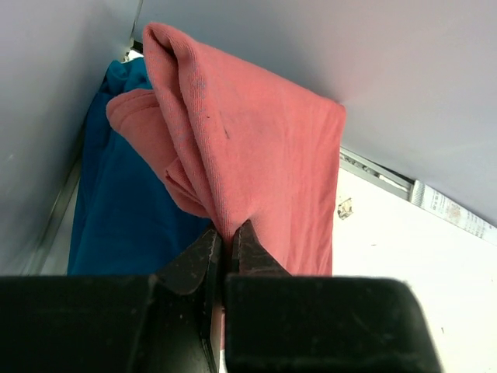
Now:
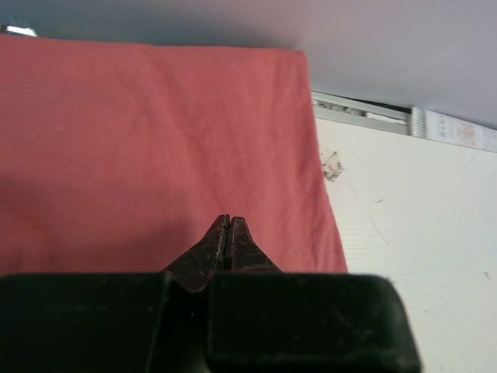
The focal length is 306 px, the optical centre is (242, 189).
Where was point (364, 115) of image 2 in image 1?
[377, 176]
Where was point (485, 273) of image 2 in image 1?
[443, 328]
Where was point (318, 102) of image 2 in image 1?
[344, 156]
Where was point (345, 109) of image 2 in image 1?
[363, 167]
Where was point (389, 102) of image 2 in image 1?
[399, 171]
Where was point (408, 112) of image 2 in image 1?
[412, 183]
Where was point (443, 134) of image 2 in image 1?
[434, 208]
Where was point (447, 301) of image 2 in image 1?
hidden
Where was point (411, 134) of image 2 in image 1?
[410, 200]
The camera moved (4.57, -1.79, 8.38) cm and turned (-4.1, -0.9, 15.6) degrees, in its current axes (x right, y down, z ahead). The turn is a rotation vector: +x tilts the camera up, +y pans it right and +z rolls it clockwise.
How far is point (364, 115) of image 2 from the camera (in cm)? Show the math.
In image 1: (377, 176)
Lens distortion: small
With the camera's turn undone = (377, 176) rotated by (4.1, 0.9, -15.6) degrees = (372, 117)
Parallax in x = 372 − 364 = 8 px, too small to triangulate
Estimated depth ≈ 37.1 cm
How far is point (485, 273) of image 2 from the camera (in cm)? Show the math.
In image 1: (443, 328)
Lens distortion: small
With the camera's turn undone = (443, 328) rotated by (4.1, 0.9, -15.6) degrees = (472, 246)
Parallax in y = 246 − 273 = -27 px
Pixels from centre = 246 − 189 = 57 px
Depth = (focal length × move down − pixels from centre × move ahead) ÷ parallax = (306 × (-1.79) − 57 × 8.38) ÷ (-27) = (-547.74 − 477.66) ÷ (-27) = -1025.4 ÷ (-27) = 38.0 cm
